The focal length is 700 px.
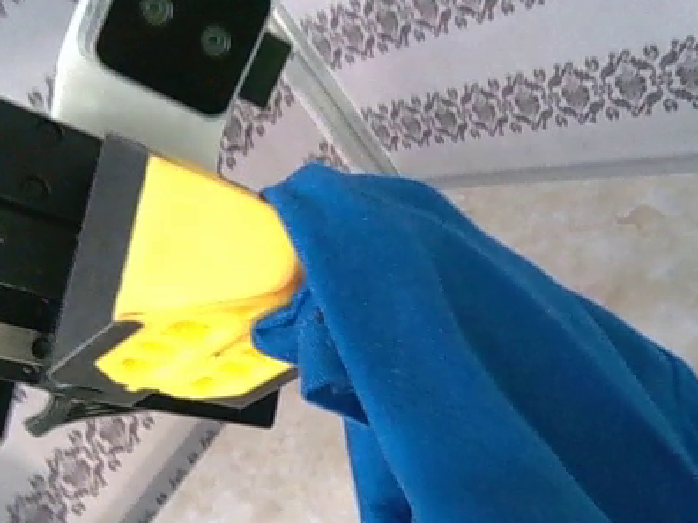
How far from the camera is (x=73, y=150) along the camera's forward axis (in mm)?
181

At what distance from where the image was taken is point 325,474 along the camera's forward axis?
61.9cm

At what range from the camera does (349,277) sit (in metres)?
0.12

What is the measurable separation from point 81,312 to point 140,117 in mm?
74

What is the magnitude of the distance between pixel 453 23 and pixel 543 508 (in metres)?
0.69

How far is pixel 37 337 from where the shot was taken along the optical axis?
0.18 m

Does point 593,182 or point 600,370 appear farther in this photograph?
point 593,182

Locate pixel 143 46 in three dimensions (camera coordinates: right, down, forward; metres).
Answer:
(-0.055, -0.058, 0.195)

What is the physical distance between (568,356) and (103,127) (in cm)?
14.0

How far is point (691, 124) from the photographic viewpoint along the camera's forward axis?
642 millimetres

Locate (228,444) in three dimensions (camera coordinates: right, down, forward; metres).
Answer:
(-0.132, 0.201, 0.747)

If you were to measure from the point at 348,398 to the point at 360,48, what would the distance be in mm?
768

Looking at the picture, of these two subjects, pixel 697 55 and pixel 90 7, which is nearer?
pixel 90 7

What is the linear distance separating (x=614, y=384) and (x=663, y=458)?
0.067ft

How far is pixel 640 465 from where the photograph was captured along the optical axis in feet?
0.47

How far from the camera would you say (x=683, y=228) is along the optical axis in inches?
22.78

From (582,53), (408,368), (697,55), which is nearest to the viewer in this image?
(408,368)

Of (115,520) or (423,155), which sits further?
(423,155)

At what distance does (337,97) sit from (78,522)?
0.60m

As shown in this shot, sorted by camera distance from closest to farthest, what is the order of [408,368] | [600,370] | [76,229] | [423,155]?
[408,368], [600,370], [76,229], [423,155]

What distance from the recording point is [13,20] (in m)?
0.71

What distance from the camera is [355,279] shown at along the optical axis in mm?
124

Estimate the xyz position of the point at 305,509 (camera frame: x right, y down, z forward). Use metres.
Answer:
(-0.039, 0.221, 0.600)
